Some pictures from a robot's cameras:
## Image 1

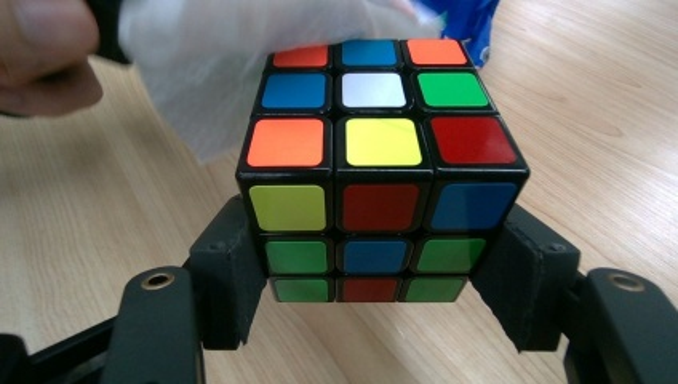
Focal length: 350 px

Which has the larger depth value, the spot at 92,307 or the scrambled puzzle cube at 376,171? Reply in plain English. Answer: Comparing how far the spot at 92,307 and the scrambled puzzle cube at 376,171 are from the camera, the farther is the spot at 92,307.
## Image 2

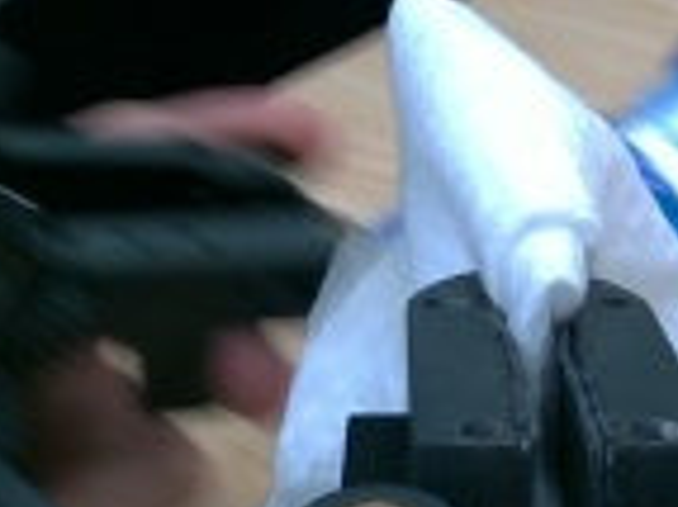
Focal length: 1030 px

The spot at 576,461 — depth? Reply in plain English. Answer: Along the camera's viewing axis, the spot at 576,461 is 8.2 cm out.
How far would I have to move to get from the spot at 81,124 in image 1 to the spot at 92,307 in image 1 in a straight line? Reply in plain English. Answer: distance from the spot at 81,124 in image 1 to the spot at 92,307 in image 1 is roughly 13.0 cm
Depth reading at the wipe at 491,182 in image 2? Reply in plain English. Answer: The z-distance from the camera to the wipe at 491,182 in image 2 is 12.1 cm.
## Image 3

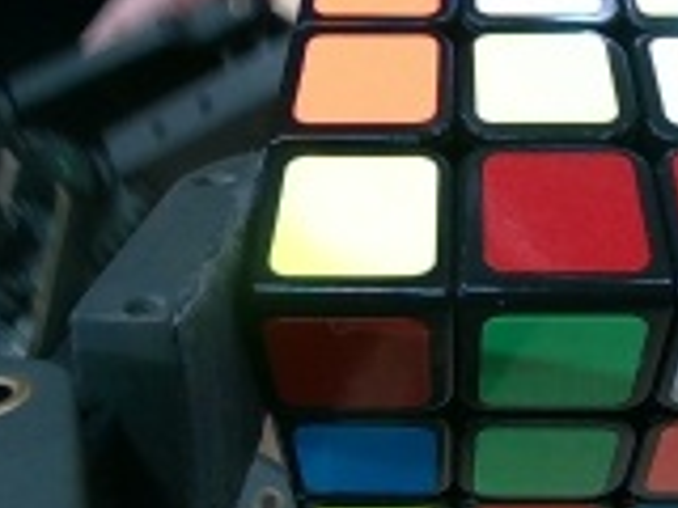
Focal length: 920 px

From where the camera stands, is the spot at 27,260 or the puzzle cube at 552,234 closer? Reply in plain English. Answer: Between the spot at 27,260 and the puzzle cube at 552,234, the one that comes first in depth is the puzzle cube at 552,234.
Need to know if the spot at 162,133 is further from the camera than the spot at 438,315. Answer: Yes.
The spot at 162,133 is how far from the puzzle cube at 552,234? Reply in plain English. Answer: A straight line from the puzzle cube at 552,234 to the spot at 162,133 would be 11.6 cm long.
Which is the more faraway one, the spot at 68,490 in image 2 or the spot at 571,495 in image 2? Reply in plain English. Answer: Of the two, the spot at 68,490 in image 2 and the spot at 571,495 in image 2, the farther is the spot at 68,490 in image 2.
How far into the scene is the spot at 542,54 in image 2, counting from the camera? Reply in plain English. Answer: Seen from the camera, the spot at 542,54 in image 2 lies at a depth of 46.4 cm.
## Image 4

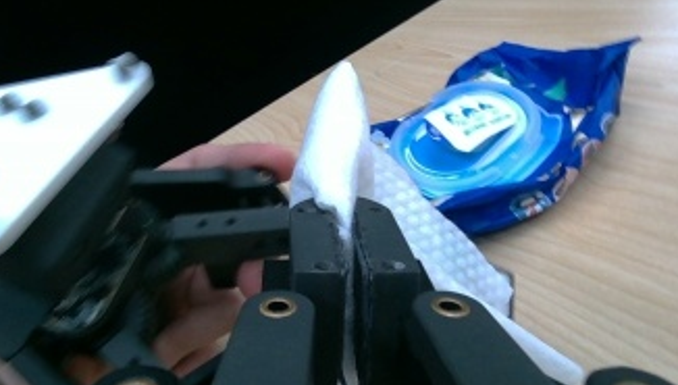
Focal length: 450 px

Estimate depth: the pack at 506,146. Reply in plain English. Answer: The distance between the lens and the pack at 506,146 is 28.8 cm.
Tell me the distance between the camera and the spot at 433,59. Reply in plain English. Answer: The spot at 433,59 lies at roughly 45.7 cm from the camera.
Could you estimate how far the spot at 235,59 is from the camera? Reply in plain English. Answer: The distance from the camera to the spot at 235,59 is 76.2 cm.
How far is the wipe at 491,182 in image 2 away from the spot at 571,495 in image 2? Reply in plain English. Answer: Measured in 3D, the distance from the wipe at 491,182 in image 2 to the spot at 571,495 in image 2 is 4.7 cm.
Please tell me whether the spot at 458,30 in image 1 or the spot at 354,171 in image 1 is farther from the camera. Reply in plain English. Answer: Of the spot at 458,30 in image 1 and the spot at 354,171 in image 1, the more distant from the viewpoint is the spot at 458,30 in image 1.
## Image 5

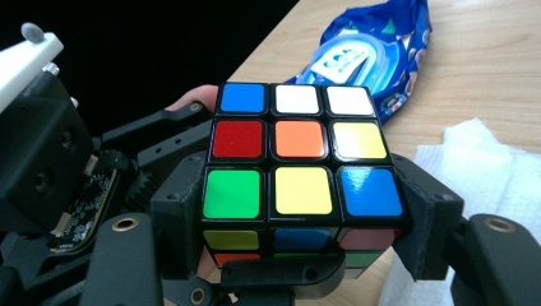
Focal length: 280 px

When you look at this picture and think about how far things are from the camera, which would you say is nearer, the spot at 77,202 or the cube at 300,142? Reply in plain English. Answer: Of the spot at 77,202 and the cube at 300,142, the shallower in depth is the cube at 300,142.
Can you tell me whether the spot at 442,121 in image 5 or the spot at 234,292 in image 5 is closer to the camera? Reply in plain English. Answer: Comparing how far the spot at 442,121 in image 5 and the spot at 234,292 in image 5 are from the camera, the nearer is the spot at 234,292 in image 5.
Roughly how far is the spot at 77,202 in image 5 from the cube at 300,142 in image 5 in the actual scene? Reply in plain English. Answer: Straight-line distance, the spot at 77,202 in image 5 to the cube at 300,142 in image 5: 9.5 cm.
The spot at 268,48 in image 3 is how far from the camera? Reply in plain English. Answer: The distance between the camera and the spot at 268,48 in image 3 comes out to 18.7 cm.
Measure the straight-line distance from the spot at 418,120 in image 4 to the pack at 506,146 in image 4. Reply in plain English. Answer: Between the spot at 418,120 in image 4 and the pack at 506,146 in image 4, the distance is 5.7 cm.
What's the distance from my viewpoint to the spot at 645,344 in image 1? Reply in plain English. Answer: The scene depth at the spot at 645,344 in image 1 is 4.8 cm.
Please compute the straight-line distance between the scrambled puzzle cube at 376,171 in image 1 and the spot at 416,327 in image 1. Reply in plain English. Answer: The actual distance between the scrambled puzzle cube at 376,171 in image 1 and the spot at 416,327 in image 1 is close to 11.0 cm.
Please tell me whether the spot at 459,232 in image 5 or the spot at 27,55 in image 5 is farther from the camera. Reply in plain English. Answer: Of the pair the spot at 459,232 in image 5 and the spot at 27,55 in image 5, the one farther out is the spot at 27,55 in image 5.
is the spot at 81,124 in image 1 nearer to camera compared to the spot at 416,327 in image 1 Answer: No.
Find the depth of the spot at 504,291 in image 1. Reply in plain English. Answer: The camera sees the spot at 504,291 in image 1 at a depth of 7.7 cm.
